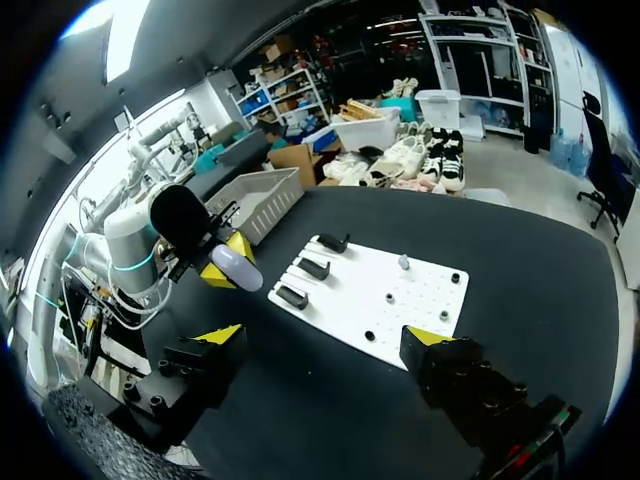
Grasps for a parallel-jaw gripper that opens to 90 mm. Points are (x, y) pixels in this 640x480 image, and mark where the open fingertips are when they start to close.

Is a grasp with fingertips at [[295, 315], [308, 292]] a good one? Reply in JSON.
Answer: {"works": true}

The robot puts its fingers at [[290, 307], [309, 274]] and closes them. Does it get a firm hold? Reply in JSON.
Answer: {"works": false, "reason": "blocked"}

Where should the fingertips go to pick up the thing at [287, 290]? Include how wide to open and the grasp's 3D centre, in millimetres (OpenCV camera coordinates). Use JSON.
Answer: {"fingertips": [[289, 312], [304, 291]], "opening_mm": 42, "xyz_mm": [-45, 81, 329]}

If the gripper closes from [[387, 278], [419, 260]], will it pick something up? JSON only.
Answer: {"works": true}

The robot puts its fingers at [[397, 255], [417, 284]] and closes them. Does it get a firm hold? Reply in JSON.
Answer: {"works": true}

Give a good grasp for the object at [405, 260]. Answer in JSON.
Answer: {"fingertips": [[392, 272], [416, 269]]}

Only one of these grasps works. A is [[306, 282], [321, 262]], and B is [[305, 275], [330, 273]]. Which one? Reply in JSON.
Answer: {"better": "A", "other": "too_narrow"}

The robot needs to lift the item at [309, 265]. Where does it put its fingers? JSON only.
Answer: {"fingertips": [[310, 283], [323, 263]]}

